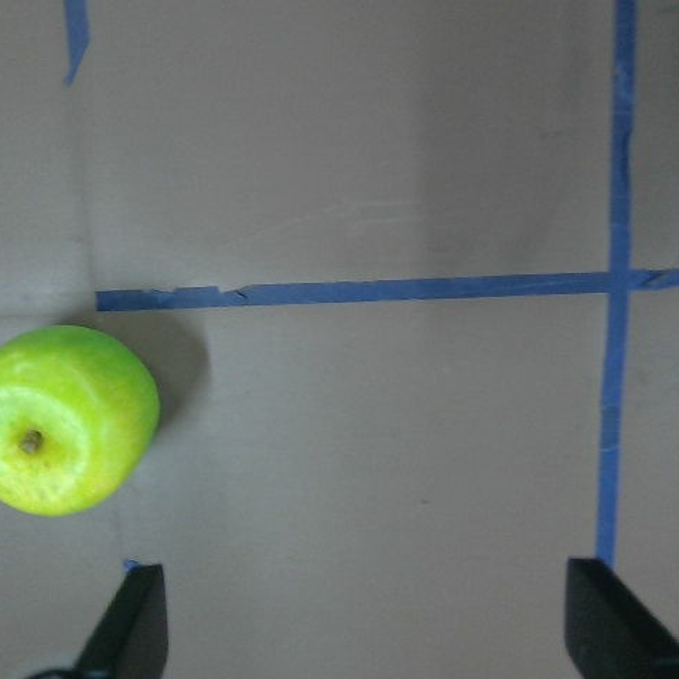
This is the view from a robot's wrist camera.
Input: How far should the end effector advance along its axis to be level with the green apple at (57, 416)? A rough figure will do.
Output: The green apple at (57, 416) is 11 centimetres ahead.
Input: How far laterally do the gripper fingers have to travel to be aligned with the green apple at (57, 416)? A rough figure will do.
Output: Approximately 12 centimetres to the left.
